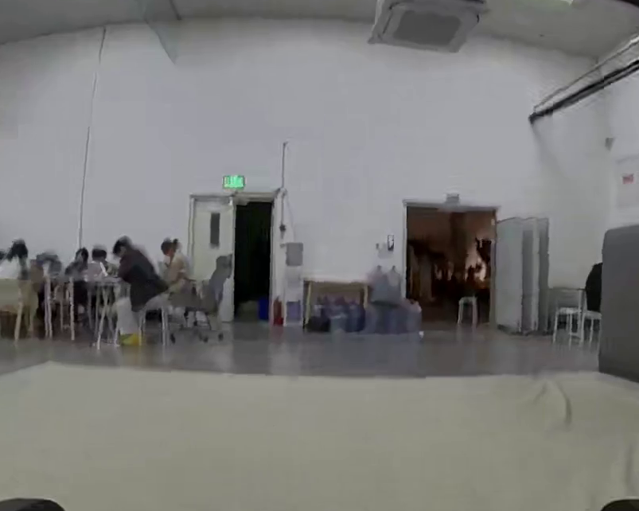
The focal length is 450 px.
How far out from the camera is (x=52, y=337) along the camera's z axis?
15.687 ft

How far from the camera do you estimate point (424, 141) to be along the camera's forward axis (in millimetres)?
7425

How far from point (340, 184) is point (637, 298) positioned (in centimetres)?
628.9

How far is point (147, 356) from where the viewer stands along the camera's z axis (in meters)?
4.229

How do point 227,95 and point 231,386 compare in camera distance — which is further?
point 227,95

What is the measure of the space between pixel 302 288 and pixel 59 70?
6058mm

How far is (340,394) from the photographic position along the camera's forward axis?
3.887 feet

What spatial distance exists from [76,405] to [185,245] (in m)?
6.420

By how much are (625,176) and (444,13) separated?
5.574 meters

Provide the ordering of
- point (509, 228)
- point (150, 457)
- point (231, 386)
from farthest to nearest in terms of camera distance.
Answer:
point (509, 228), point (231, 386), point (150, 457)

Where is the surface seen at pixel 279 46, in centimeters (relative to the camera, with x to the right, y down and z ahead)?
(-69.0, -362.7, 734.1)

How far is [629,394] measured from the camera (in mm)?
1039

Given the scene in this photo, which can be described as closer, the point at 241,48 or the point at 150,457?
the point at 150,457

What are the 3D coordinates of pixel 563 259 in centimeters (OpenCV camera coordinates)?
(440.4, 3.6, 743.4)

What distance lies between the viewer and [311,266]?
7205 mm

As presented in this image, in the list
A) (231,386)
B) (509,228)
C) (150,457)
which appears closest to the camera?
(150,457)

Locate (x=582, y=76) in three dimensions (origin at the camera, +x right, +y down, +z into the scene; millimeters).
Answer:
(4730, -3321, 6963)

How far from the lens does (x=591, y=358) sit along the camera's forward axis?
444.1 centimetres

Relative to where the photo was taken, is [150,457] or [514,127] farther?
[514,127]

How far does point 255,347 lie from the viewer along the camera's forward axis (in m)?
5.183

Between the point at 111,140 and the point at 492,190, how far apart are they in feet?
21.681

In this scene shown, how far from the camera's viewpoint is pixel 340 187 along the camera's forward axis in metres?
7.311

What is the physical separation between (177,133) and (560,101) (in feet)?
20.824
